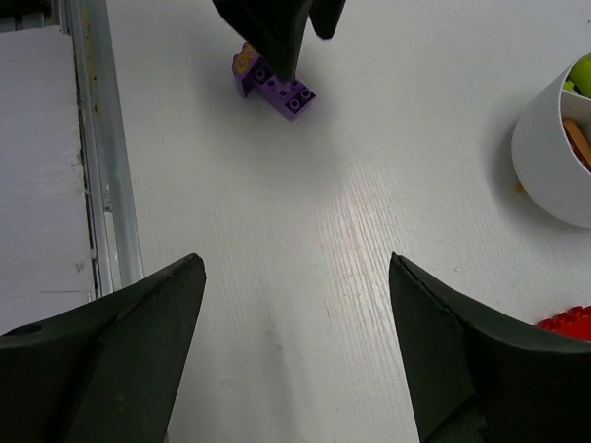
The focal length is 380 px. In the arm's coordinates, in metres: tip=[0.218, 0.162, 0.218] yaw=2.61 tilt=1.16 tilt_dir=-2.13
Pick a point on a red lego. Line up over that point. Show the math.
Red lego: at (590, 322)
Spot straight below the gripper: (290, 301)
Offset right in the picture ≈ 0.256 m
Offset up in the picture ≈ -0.018 m
Picture right, in the arm's axes = (cos(yaw), sin(yaw)) = (cos(2.61), sin(2.61)) = (-0.862, 0.507)
Picture up, in the arm's axes = (-sin(yaw), cos(yaw)) = (-0.507, -0.862)
Move = offset right * picture right + offset up * picture up = 0.256 * (-0.862, 0.507) + (-0.018) * (-0.507, -0.862) = (-0.212, 0.145) m
Target = tip + move = (0.218, 0.162) + (-0.212, 0.145) = (0.006, 0.307) m
Length of the move = sqrt((-0.212)^2 + 0.145^2) = 0.257 m
Lined up to begin with (within 0.02 m)? 0.257 >= 0.02, so no
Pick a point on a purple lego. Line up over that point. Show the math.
Purple lego: at (291, 98)
Spot straight below the gripper: (290, 301)
Offset right in the picture ≈ -0.005 m
Offset up in the picture ≈ 0.194 m
Picture right, in the arm's axes = (cos(yaw), sin(yaw)) = (cos(2.61), sin(2.61)) = (-0.862, 0.507)
Picture up, in the arm's axes = (-sin(yaw), cos(yaw)) = (-0.507, -0.862)
Move = offset right * picture right + offset up * picture up = -0.005 * (-0.862, 0.507) + 0.194 * (-0.507, -0.862) = (-0.094, -0.170) m
Target = tip + move = (0.218, 0.162) + (-0.094, -0.170) = (0.124, -0.008) m
Length of the move = sqrt((-0.094)^2 + (-0.170)^2) = 0.194 m
Lined up to begin with (within 0.02 m)? 0.194 >= 0.02, so no
